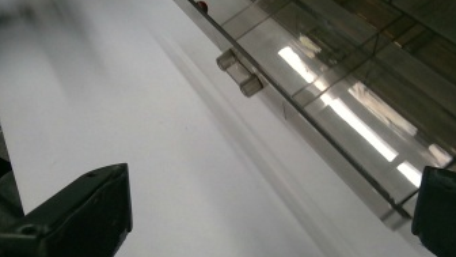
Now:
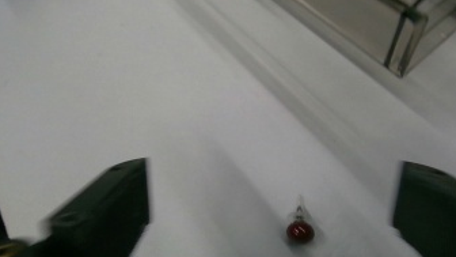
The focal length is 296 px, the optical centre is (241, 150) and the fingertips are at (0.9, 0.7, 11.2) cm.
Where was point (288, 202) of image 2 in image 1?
out of view
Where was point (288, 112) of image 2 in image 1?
[300, 226]
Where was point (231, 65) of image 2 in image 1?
[253, 175]
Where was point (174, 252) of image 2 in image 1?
out of view
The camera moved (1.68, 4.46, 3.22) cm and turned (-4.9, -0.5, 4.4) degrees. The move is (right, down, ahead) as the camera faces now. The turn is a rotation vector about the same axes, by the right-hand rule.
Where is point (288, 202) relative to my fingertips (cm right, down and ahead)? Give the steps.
In image 1: out of view, so can't triangulate
Estimated depth ≈ 13.2 cm
Right of the camera = (x − centre x) × depth ÷ focal length = (288 − 241) × 13.2 ÷ 296 = 2.1 cm
Down from the camera = (y − centre y) × depth ÷ focal length = (202 − 150) × 13.2 ÷ 296 = 2.3 cm
From the fingertips = (right, down, depth) − fingertips = (2.1, 2.3, 13.2) − (0.9, 0.7, 11.2) = (1.2, 1.6, 2.0) cm
Is that point where the fingertips would close? no
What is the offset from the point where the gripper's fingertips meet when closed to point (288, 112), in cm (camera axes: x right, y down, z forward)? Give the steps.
In image 1: (300, 226)
Lens distortion: small
Corrected for the turn = (300, 226) rotated by (4.9, 0.5, -4.4) degrees = (306, 195)
Disparity in y = 195 − 112 = 83 px
Pixels from centre = 195 − 150 = 45 px
Depth = (focal length × move down − pixels from centre × move ahead) ÷ disparity = (296 × 4.46 − 45 × 3.22) ÷ 83 = (1320.16 − 144.9) ÷ 83 = 1175.26 ÷ 83 = 14.2 cm
Right of the camera = (x − centre x) × depth ÷ focal length = (288 − 241) × 14.2 ÷ 296 = 2.3 cm
Down from the camera = (y − centre y) × depth ÷ focal length = (112 − 150) × 14.2 ÷ 296 = -1.8 cm
From the fingertips = (right, down, depth) − fingertips = (2.3, -1.8, 14.2) − (0.9, 0.7, 11.2) = (1.4, -2.5, 3.0) cm
Is that point where the fingertips would close? no
